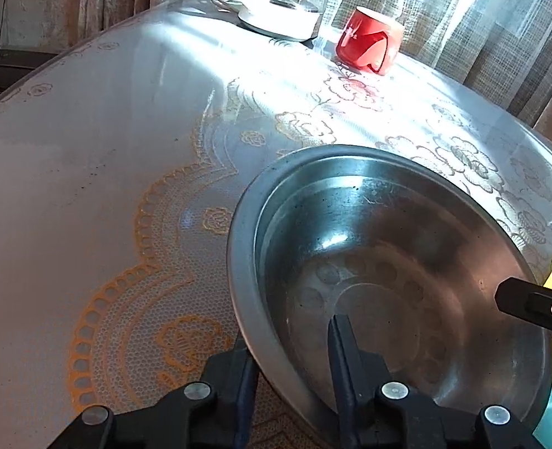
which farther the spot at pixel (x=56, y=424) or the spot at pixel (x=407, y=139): the spot at pixel (x=407, y=139)
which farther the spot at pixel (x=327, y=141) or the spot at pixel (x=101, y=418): the spot at pixel (x=327, y=141)
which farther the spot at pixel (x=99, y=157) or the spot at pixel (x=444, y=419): the spot at pixel (x=99, y=157)
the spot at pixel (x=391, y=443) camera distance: 6 cm
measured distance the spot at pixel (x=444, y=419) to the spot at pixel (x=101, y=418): 8 cm
